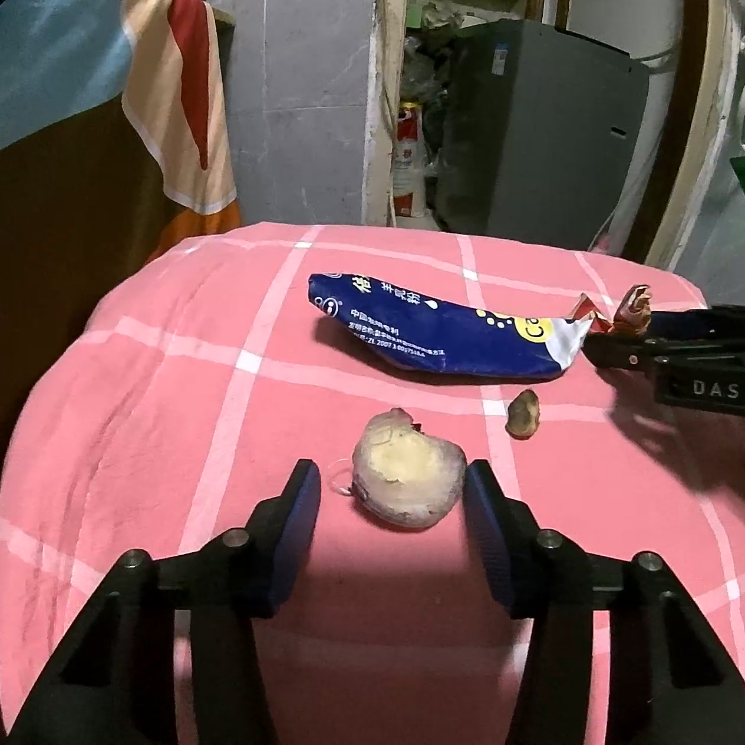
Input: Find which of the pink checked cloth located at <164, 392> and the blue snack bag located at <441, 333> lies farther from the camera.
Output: The blue snack bag
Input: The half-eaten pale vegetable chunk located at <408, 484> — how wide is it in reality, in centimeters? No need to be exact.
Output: 4 cm
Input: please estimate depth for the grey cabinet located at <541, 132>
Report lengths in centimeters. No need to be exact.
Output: 76 cm
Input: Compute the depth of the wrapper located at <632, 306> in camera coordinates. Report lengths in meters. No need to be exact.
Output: 0.16 m
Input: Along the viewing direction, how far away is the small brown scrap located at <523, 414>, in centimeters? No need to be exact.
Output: 15 cm
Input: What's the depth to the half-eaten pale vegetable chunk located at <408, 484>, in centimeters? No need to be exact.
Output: 11 cm
